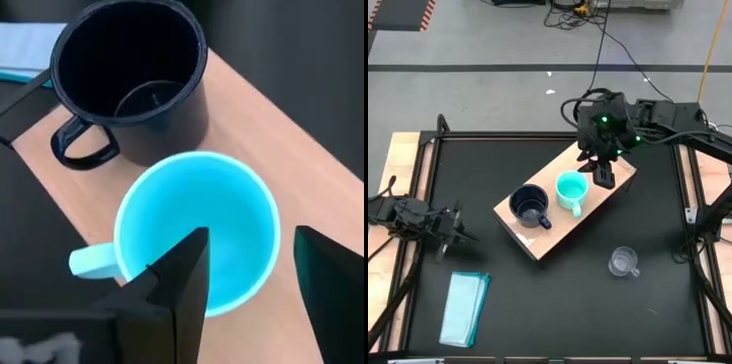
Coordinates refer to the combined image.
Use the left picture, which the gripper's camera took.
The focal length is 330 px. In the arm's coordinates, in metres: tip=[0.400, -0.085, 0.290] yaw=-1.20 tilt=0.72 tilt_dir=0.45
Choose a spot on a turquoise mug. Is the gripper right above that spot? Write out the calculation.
Turquoise mug: pixel (221, 202)
Going straight down, the gripper lands at: (248, 265)
Error right in the picture ~ -0.018 m
Error up in the picture ~ 0.045 m
Picture right, in the arm's axes = (cos(yaw), sin(yaw)) = (cos(-1.20), sin(-1.20)) = (0.362, -0.932)
Picture up, in the arm's axes = (-sin(yaw), cos(yaw)) = (0.932, 0.362)
Move = error right * picture right + error up * picture up = -0.018 * (0.362, -0.932) + 0.045 * (0.932, 0.362) = (0.035, 0.033) m
Goal = tip + move = (0.400, -0.085) + (0.035, 0.033) = (0.435, -0.052) m
Length of the move = sqrt(0.035**2 + 0.033**2) = 0.048 m
Lined up (within 0.02 m)? 0.048 >= 0.02, so no
